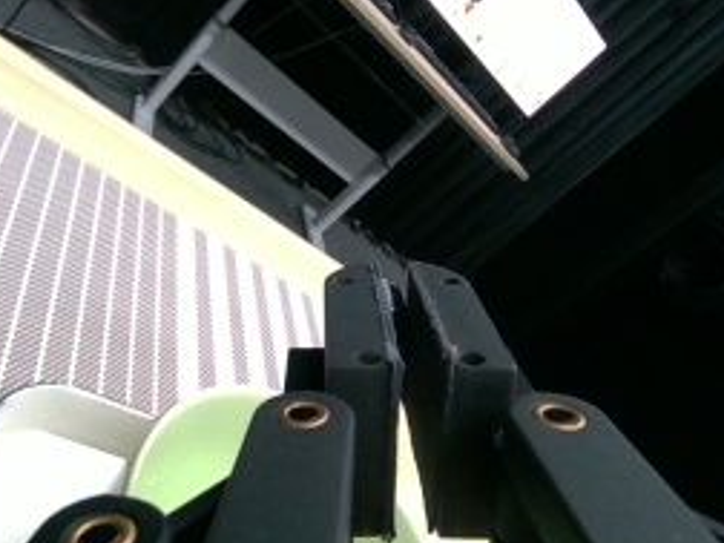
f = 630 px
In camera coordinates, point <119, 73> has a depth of 80 inches.
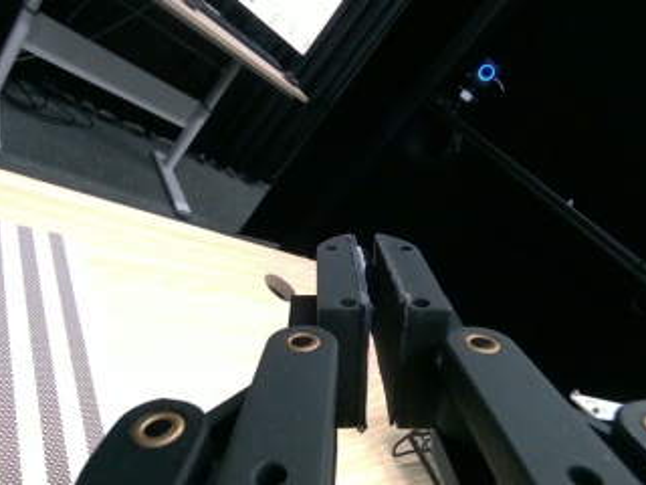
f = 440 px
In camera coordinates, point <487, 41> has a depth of 62 inches.
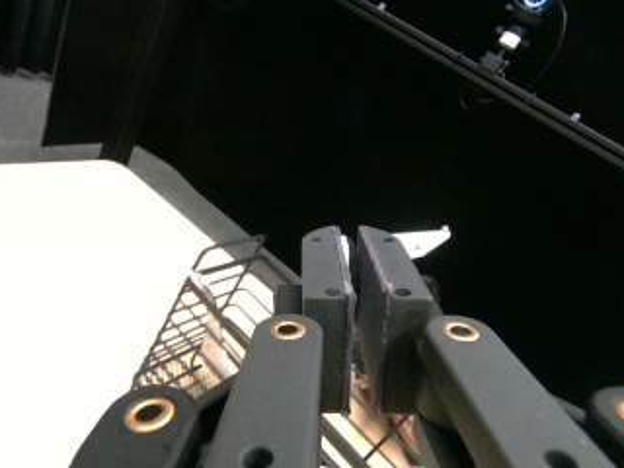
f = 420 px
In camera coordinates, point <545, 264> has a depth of 42 inches.
